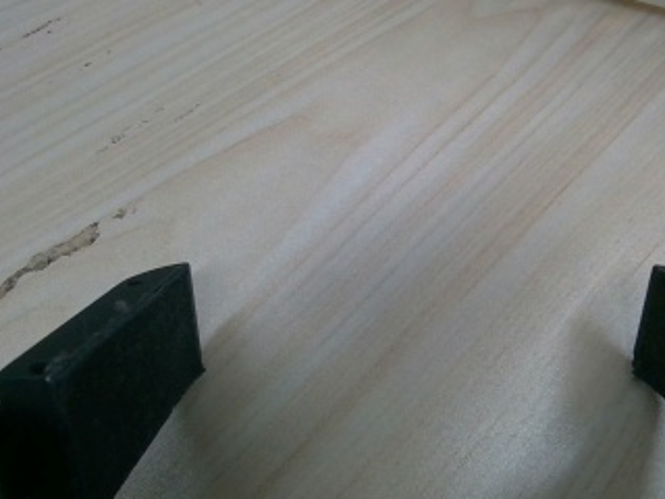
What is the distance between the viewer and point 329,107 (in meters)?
0.130

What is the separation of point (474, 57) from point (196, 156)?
3.47 inches

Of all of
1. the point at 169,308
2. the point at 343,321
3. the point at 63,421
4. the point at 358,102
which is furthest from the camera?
the point at 358,102

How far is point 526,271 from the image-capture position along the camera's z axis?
103 millimetres

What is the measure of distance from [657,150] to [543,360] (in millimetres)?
71

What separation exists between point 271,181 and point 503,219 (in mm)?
60

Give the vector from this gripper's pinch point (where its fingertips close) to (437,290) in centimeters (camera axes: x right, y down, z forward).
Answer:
(0.4, 0.2, -0.9)

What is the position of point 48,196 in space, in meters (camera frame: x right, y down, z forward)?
(-0.073, -0.014, 0.124)

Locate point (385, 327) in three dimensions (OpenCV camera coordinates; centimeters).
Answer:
(1.2, 1.7, 10.0)

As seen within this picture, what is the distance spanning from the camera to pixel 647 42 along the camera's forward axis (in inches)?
5.27

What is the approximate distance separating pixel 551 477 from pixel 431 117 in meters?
0.093

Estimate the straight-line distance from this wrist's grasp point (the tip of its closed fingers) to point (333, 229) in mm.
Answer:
24

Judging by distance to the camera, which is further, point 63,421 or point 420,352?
point 420,352

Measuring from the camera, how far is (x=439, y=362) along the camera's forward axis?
9.5cm

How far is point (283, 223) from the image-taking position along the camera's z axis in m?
0.114

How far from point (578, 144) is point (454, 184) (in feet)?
0.125

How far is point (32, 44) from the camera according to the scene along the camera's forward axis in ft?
0.497

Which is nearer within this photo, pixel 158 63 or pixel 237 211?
pixel 237 211

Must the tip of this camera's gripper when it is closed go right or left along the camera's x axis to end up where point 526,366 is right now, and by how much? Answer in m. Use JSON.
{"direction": "right", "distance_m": 0.021}

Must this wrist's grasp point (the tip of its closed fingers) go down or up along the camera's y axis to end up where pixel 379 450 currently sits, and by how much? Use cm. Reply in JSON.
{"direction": "down", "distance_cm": 3.2}

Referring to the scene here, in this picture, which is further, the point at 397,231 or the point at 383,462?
the point at 397,231

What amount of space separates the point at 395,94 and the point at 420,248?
51mm

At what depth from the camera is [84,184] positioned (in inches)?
4.91

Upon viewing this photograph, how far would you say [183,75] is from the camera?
0.460 feet

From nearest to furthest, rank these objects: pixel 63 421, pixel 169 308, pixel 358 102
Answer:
pixel 63 421 → pixel 169 308 → pixel 358 102

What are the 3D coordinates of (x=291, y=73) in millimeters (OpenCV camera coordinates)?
(-12, -53, 138)

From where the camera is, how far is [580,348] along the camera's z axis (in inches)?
3.69
